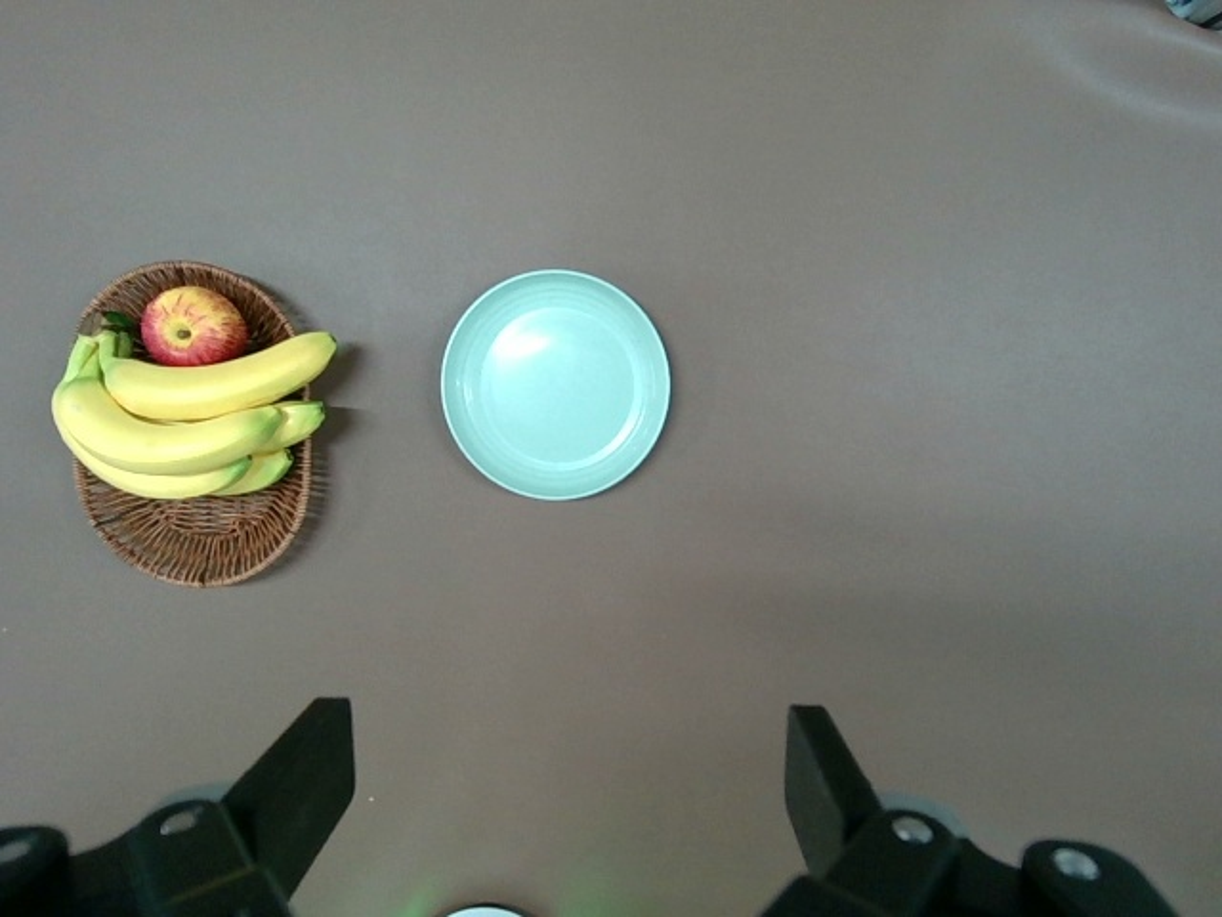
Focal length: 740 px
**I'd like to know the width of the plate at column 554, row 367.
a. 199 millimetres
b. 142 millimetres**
a

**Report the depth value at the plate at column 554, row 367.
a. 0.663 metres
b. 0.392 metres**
a

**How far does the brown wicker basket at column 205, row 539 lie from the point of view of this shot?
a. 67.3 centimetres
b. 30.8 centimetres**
a

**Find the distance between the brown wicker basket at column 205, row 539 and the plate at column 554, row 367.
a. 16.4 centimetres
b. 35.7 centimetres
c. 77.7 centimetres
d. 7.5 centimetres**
b

